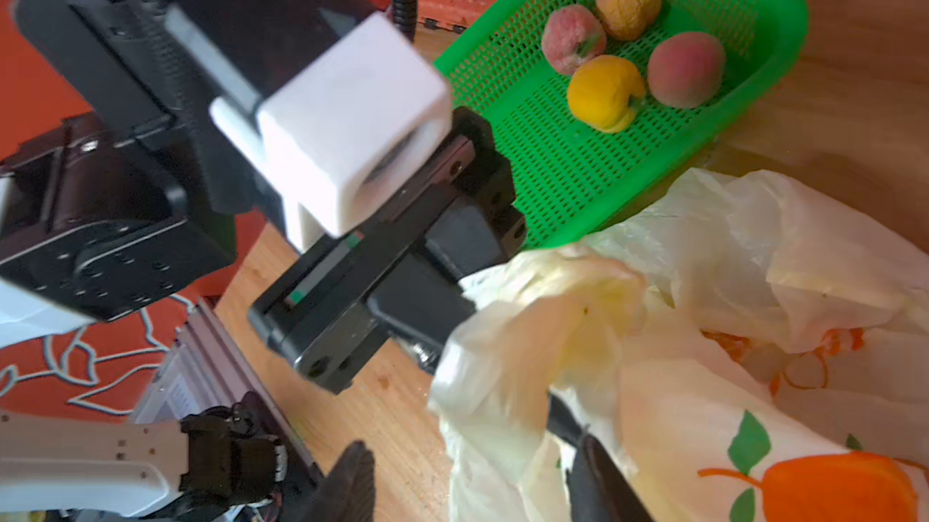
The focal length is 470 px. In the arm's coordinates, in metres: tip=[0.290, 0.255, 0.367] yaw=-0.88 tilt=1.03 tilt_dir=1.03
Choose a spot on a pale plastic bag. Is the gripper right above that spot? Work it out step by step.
Pale plastic bag: at (748, 302)
Where the gripper would land: (692, 466)
Gap right in the picture ≈ 0.063 m
Gap up in the picture ≈ 0.098 m
Picture right, in the arm's axes = (cos(yaw), sin(yaw)) = (cos(-0.88), sin(-0.88)) = (0.637, -0.771)
Picture up, in the arm's axes = (-sin(yaw), cos(yaw)) = (0.771, 0.637)
Move = gap right · picture right + gap up · picture up = 0.063 · (0.637, -0.771) + 0.098 · (0.771, 0.637) = (0.116, 0.014) m
Goal = tip + move = (0.290, 0.255) + (0.116, 0.014) = (0.406, 0.269) m
Distance to move = √(0.116² + 0.014²) = 0.117 m
Lined up (within 0.02 m)? 0.117 ≥ 0.02, so no
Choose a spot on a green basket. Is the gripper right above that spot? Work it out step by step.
Green basket: at (580, 170)
Where the gripper would land: (692, 466)
Gap right in the picture ≈ -0.061 m
Gap up in the picture ≈ 0.259 m
Picture right, in the arm's axes = (cos(yaw), sin(yaw)) = (cos(-0.88), sin(-0.88)) = (0.637, -0.771)
Picture up, in the arm's axes = (-sin(yaw), cos(yaw)) = (0.771, 0.637)
Move = gap right · picture right + gap up · picture up = -0.061 · (0.637, -0.771) + 0.259 · (0.771, 0.637) = (0.161, 0.212) m
Goal = tip + move = (0.290, 0.255) + (0.161, 0.212) = (0.451, 0.467) m
Distance to move = √(0.161² + 0.212²) = 0.266 m
Lined up (within 0.02 m)? 0.266 ≥ 0.02, so no
